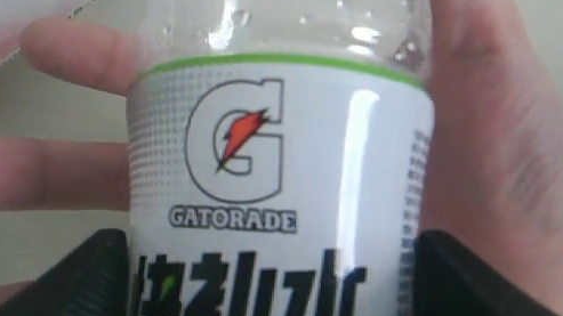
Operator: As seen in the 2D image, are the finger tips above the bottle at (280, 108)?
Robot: no
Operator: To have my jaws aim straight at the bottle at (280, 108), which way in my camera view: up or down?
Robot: up
